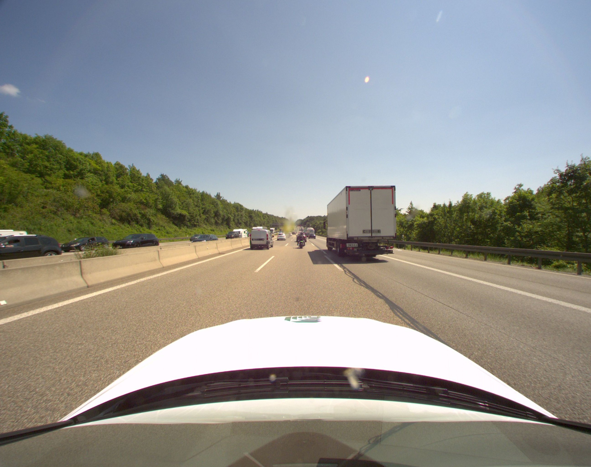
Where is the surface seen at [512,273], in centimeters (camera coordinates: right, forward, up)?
(739, 768, -143)

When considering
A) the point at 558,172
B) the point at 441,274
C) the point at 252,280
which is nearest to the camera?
the point at 252,280

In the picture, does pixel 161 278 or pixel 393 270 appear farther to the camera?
pixel 393 270

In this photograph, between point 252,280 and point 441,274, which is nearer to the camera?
point 252,280

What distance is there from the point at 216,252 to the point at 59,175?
3643 centimetres

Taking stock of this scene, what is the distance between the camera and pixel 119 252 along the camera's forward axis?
8.63m

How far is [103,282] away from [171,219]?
2459 inches

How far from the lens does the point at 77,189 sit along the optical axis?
117 ft

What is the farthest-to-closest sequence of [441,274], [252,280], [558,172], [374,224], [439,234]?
[439,234] > [558,172] > [374,224] > [441,274] > [252,280]

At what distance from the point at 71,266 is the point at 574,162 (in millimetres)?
25111

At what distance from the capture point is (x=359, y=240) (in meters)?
12.4

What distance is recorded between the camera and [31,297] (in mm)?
5070

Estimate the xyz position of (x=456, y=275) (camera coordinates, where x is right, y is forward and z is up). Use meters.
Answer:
(5.29, 7.45, -1.44)

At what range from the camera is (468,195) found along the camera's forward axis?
21610mm

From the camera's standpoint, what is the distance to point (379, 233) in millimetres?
11040

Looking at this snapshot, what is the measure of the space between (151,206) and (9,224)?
31004 mm

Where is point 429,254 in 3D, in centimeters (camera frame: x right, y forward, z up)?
(874, 1488, -148)

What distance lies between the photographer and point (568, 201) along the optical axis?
13.9 m

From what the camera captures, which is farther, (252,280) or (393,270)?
(393,270)

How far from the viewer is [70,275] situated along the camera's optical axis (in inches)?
240

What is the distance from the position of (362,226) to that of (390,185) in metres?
2.44

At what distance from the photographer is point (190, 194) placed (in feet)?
248

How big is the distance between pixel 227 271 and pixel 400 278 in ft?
20.8
